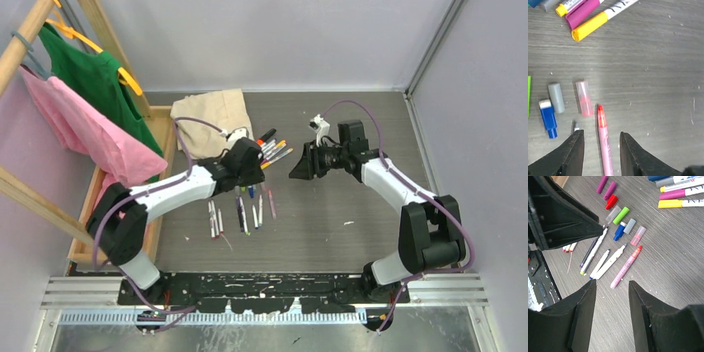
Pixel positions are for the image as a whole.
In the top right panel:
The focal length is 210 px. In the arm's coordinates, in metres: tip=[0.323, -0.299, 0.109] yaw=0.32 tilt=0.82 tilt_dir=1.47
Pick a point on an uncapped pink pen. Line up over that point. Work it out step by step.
Uncapped pink pen: at (605, 145)
Where the gripper would land: (569, 115)
Error right in the picture ≈ 0.041 m
Error up in the picture ≈ -0.038 m
Picture right, in the arm's axes = (cos(yaw), sin(yaw)) = (cos(0.32), sin(0.32)) = (0.949, 0.315)
Picture up, in the arm's axes = (-sin(yaw), cos(yaw)) = (-0.315, 0.949)
Move = error right × picture right + error up × picture up = 0.041 × (0.949, 0.315) + (-0.038) × (-0.315, 0.949) = (0.051, -0.023) m
New position = tip + move = (0.323, -0.299) + (0.051, -0.023) = (0.374, -0.322) m
Length of the move = √(0.051² + (-0.023)²) = 0.056 m
Already lined up (within 0.02 m)? 0.056 ≥ 0.02, so no
